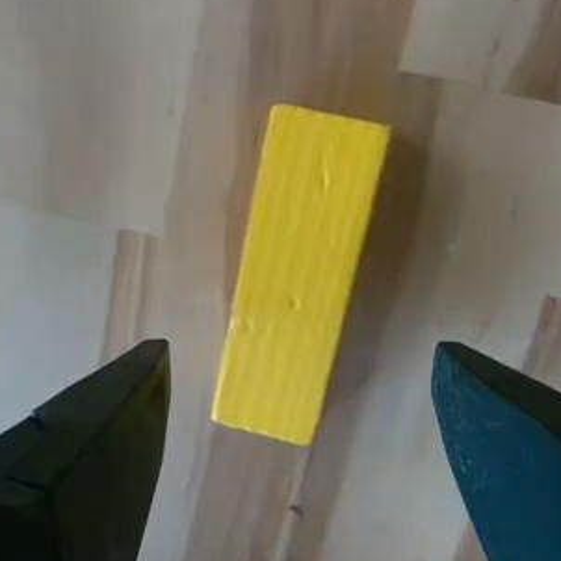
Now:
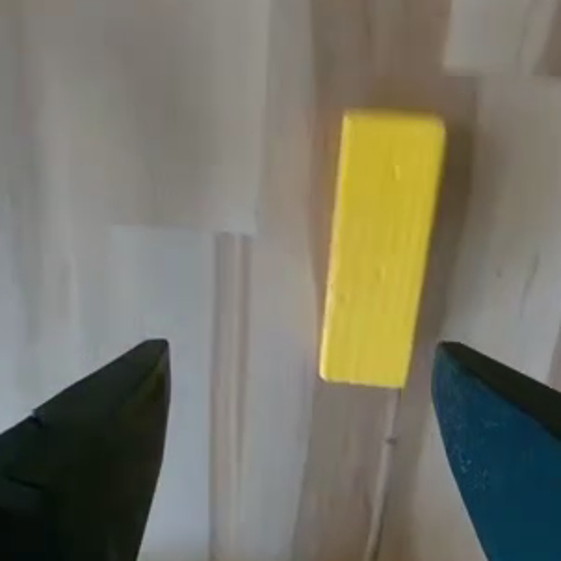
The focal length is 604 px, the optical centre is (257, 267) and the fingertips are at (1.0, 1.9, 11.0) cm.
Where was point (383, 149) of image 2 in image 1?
[312, 149]
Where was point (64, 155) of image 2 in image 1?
out of view
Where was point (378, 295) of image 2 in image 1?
[289, 327]
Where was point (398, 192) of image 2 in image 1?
[325, 203]
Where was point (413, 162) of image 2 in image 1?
[346, 169]
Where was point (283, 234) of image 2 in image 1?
[192, 242]
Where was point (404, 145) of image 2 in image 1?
[337, 147]
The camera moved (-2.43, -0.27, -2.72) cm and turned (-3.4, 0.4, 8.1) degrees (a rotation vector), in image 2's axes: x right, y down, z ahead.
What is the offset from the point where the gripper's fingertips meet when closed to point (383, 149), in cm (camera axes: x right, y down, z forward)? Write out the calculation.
In image 1: (312, 149)
Lens distortion: small
With the camera's turn undone = (312, 149) rotated by (3.4, -0.4, -8.1) degrees = (289, 105)
Shift in x = 289 - 383 = -94 px
Pixels from centre = 289 - 257 = 32 px
Depth = (focal length * move right - pixels from centre * move ahead) / shift = (604 * (-2.43) - 32 * (-2.72)) / (-94) = (-1467.72 - (-87.04)) / (-94) = -1380.68 / (-94) = 14.7 cm
Right of the camera = (x - centre x) * depth / focal length = (383 - 257) * 14.7 / 604 = 3.1 cm
Down from the camera = (y - centre y) * depth / focal length = (149 - 267) * 14.7 / 604 = -2.9 cm
From the fingertips = (right, down, depth) - fingertips = (3.1, -2.9, 14.7) - (1.0, 1.9, 11.0) = (2.1, -4.8, 3.7) cm
Is that point where the fingertips would close? no
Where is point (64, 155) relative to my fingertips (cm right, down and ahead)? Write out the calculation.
In image 1: out of view, so can't triangulate
Depth ≈ 16.6 cm
Right of the camera = (x - centre x) * depth / focal length = (64 - 257) * 16.6 / 604 = -5.3 cm
Down from the camera = (y - centre y) * depth / focal length = (155 - 267) * 16.6 / 604 = -3.1 cm
From the fingertips = (right, down, depth) - fingertips = (-5.3, -3.1, 16.6) - (1.0, 1.9, 11.0) = (-6.3, -5.0, 5.6) cm
Is that point where the fingertips would close? no
